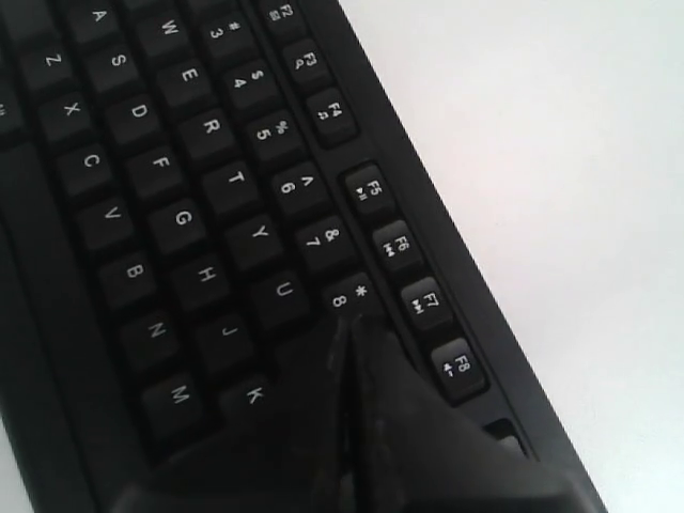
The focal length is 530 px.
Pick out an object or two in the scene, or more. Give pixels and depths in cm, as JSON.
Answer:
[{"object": "keyboard", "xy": [160, 160], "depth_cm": 16.5}]

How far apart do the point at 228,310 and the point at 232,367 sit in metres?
0.016

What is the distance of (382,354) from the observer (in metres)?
0.096

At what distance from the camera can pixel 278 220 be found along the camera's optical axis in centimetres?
16.2

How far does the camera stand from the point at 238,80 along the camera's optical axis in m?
0.170

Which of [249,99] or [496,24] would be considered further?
[496,24]

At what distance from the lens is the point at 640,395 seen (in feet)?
0.565

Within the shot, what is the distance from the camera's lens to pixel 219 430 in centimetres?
14.7

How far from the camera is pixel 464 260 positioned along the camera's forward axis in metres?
0.159

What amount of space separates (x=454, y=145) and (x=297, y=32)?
0.067 metres

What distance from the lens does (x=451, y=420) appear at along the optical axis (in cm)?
7.3

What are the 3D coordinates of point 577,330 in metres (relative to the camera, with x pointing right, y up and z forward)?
(0.079, -0.032, 0.177)

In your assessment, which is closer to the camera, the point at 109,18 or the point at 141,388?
the point at 141,388

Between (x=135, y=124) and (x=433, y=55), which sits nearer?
(x=135, y=124)

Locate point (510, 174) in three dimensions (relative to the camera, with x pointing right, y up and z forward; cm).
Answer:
(6.0, 2.2, 18.9)

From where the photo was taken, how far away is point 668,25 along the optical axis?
0.661ft

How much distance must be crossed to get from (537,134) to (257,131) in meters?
0.101

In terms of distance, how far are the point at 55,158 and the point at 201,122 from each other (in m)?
0.047
